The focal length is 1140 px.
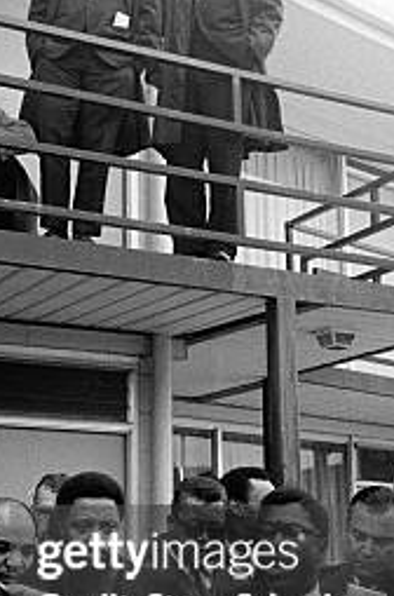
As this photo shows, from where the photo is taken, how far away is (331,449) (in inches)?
416

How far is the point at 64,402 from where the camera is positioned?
7.04m

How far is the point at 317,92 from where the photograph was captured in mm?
6675

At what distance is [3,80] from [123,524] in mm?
2376

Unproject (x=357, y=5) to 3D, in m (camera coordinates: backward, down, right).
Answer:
(-10.24, -2.56, 1.40)

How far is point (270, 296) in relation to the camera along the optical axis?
6.20 meters

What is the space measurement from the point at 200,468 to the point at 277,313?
2.92 m

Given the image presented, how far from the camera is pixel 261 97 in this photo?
6701 millimetres

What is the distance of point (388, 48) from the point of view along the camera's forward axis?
423 inches

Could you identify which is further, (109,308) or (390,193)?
(390,193)

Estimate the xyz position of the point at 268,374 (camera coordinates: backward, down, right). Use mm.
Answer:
(-6203, 413, 384)

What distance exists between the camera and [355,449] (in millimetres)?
10694

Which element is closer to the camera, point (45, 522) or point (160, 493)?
point (45, 522)

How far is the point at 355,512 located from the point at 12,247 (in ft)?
6.59

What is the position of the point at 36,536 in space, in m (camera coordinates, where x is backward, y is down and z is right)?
(-4.09, 0.86, -0.58)

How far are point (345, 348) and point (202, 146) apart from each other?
174 centimetres

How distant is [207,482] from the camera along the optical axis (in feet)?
15.2

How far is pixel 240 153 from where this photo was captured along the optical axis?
6524 mm

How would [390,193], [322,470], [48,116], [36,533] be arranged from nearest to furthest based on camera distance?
[36,533]
[48,116]
[322,470]
[390,193]

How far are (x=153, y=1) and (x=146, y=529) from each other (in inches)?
126

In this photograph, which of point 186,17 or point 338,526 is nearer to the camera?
point 186,17

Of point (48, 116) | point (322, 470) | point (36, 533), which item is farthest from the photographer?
point (322, 470)

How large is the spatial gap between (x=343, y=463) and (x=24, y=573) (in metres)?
6.97
